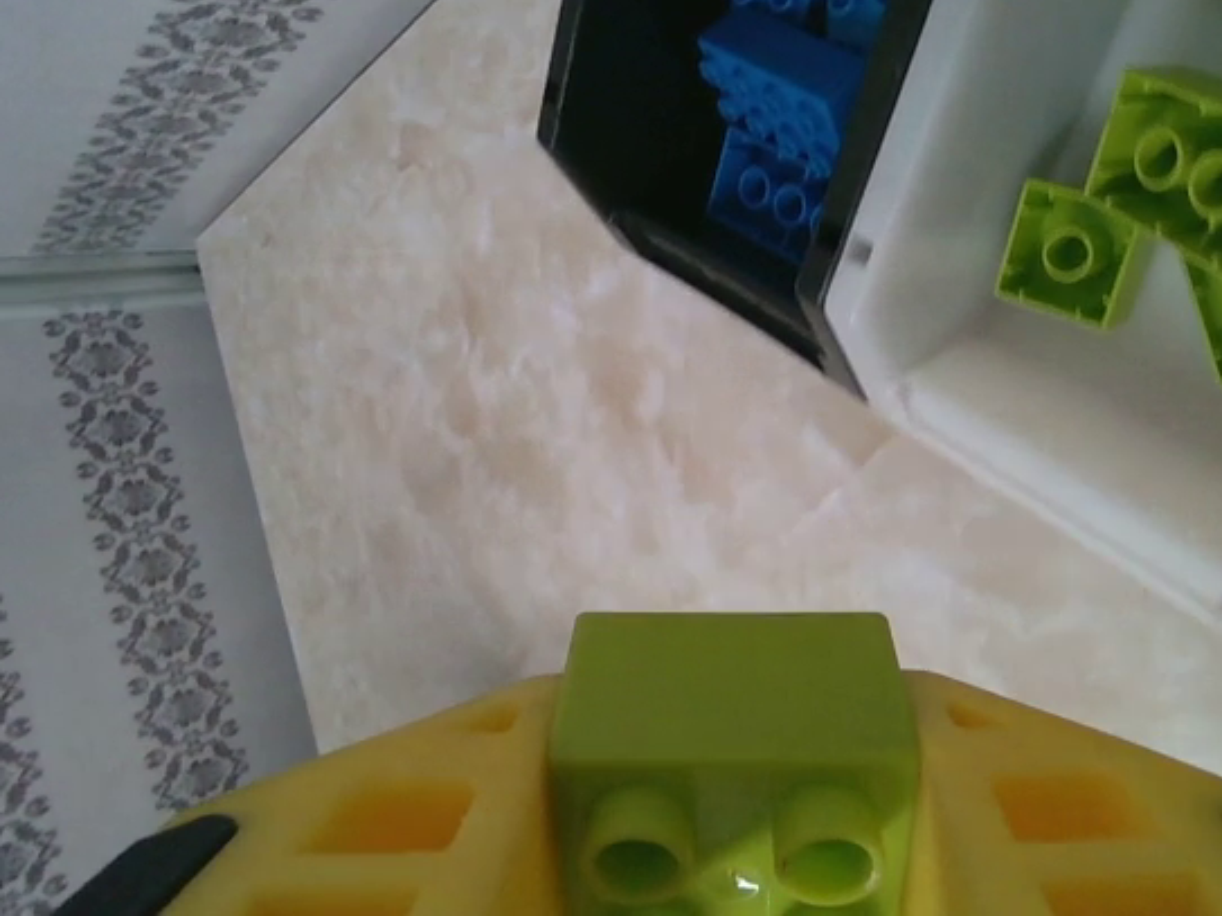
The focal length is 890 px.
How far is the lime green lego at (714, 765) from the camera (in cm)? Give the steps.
Real size ≈ 3.1 cm
Edge pixels: (550, 765), (919, 765)
Size in pixels = 919 - 550 = 369 px
Distance = focal length × real size / size in pixels = 890 × 3.1 / 369 = 7.5 cm
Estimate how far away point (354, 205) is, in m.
0.533
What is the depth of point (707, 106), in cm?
30.5
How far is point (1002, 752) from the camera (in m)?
0.072
